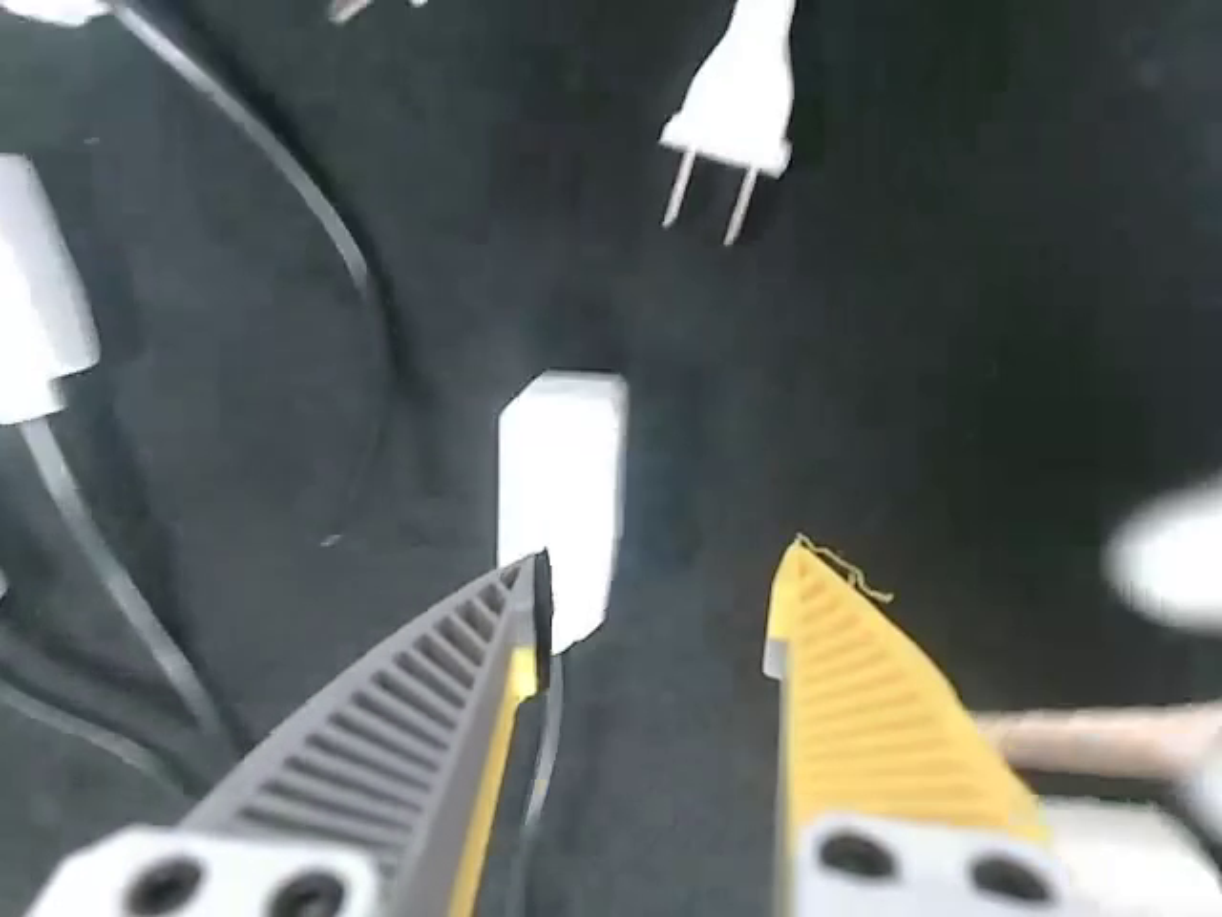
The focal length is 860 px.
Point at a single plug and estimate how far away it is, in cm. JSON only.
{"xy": [732, 115], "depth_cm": 18.0}
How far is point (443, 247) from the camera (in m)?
0.199
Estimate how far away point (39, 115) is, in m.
0.206
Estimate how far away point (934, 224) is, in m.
0.181
